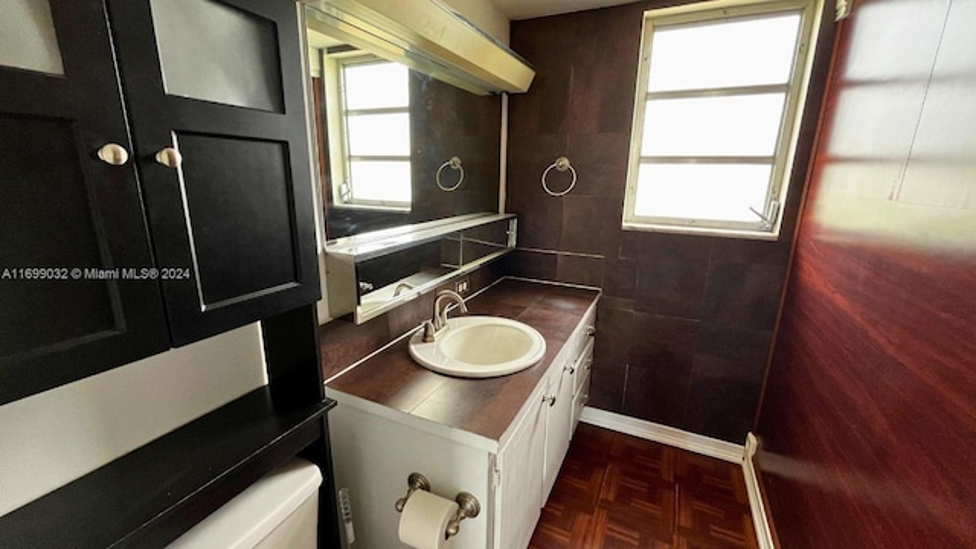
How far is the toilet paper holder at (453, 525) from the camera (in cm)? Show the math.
Opposite edges: (406, 479), (478, 515)
Physical size ≈ 22.5 cm
Size in pixels = √((478 - 406)² + (515 - 479)²) = 80 px
Focal length ≈ 380 px
Depth = focal length · physical size / size in pixels = 380 · 22.5 / 80 = 106.9 cm
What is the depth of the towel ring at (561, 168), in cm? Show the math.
Opposite edges: (542, 189), (575, 168)
Physical size ≈ 21.7 cm
Size in pixels = √((575 - 542)² + (189 - 168)²) = 39 px
Depth = focal length · physical size / size in pixels = 380 · 21.7 / 39 = 211.4 cm
